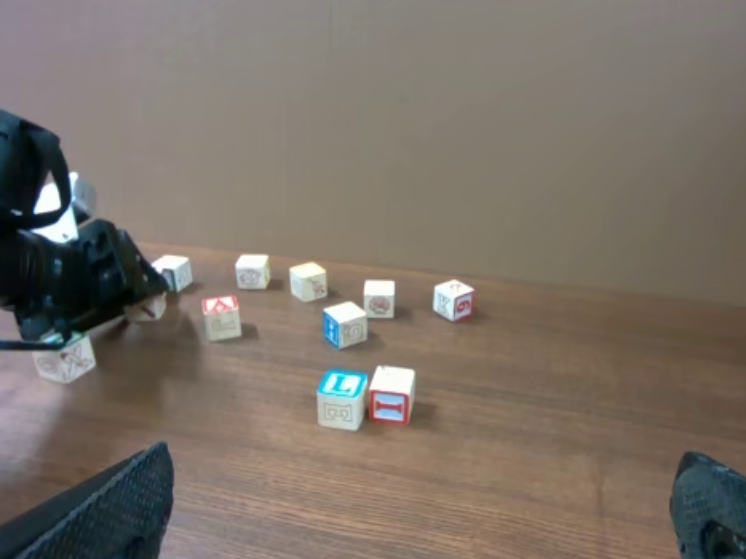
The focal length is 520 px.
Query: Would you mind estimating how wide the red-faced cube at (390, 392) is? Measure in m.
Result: 0.031 meters.
